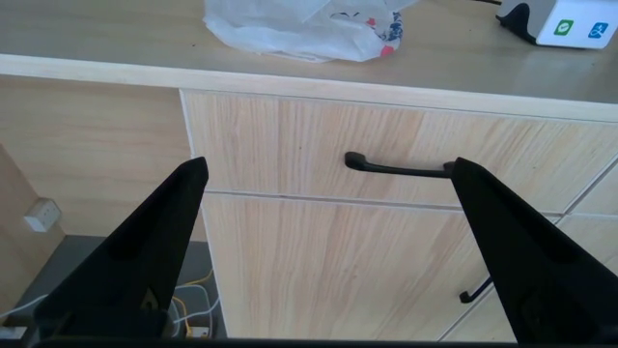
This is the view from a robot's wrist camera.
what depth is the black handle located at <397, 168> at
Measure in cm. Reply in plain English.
The camera sees the black handle located at <397, 168> at a depth of 31.6 centimetres.

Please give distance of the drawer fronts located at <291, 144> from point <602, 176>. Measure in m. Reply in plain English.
A string stretched from the drawer fronts located at <291, 144> to point <602, 176> would measure 0.338 metres.

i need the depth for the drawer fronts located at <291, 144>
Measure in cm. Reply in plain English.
The drawer fronts located at <291, 144> has a depth from the camera of 30.7 centimetres.

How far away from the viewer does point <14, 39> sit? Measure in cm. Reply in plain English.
Looking through the camera, point <14, 39> is about 27.6 centimetres away.

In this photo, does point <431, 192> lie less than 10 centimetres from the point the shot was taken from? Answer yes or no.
no

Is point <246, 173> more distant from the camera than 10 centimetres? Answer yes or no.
yes

